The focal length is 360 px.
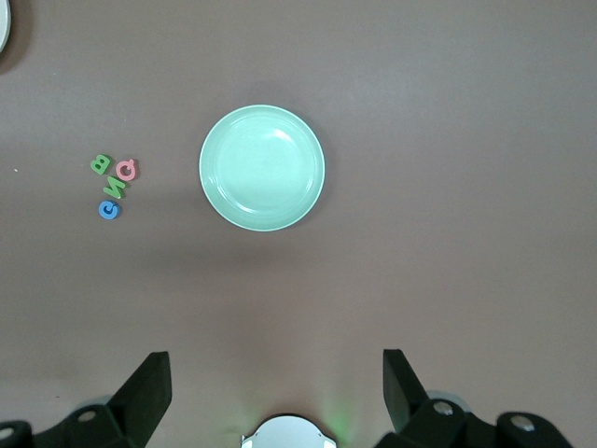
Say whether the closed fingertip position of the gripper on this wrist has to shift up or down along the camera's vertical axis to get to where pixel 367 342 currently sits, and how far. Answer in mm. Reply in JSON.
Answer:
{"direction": "down", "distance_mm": 156}

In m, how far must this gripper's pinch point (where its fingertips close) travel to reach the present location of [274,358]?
0.550

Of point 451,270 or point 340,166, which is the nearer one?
point 340,166

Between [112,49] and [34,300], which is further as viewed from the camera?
[34,300]

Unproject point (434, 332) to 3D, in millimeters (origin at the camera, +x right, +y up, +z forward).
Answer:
(245, -197, 660)

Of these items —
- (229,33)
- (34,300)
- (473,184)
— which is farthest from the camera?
(34,300)

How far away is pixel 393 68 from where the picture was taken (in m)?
0.556

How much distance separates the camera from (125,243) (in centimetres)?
63.1

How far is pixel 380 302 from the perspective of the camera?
0.648 meters

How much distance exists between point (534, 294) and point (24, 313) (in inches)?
36.72

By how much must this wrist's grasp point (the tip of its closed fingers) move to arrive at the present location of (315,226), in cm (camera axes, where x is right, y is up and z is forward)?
(3.7, 5.8, 45.3)

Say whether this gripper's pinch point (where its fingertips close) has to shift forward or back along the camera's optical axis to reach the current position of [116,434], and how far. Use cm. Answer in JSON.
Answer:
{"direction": "back", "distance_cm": 6.9}

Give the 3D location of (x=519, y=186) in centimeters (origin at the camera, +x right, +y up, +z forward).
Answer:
(36.2, 6.5, 59.3)

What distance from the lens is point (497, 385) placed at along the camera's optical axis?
0.683 metres

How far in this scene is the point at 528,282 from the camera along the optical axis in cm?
63.2

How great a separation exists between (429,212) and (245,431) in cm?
55.7

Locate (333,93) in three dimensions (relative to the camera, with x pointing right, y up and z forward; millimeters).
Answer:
(52, 207, 566)

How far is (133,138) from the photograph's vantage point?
0.588 metres

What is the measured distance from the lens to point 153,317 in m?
0.663

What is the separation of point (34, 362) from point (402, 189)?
0.761 m

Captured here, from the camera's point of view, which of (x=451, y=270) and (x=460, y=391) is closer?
(x=451, y=270)

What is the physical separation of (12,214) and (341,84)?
0.604 metres

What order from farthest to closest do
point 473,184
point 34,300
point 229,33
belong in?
point 34,300, point 473,184, point 229,33

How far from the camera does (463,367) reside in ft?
2.214

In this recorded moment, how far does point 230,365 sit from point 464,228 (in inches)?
19.36

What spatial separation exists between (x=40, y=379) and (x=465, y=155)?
887mm

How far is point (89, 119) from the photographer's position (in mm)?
582
